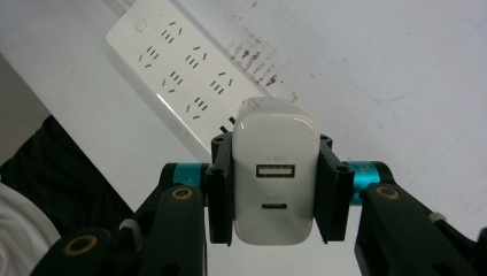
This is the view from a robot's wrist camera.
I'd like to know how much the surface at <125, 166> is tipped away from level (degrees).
0 degrees
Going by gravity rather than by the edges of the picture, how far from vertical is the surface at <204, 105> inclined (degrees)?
88 degrees
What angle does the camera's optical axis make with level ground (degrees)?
81 degrees
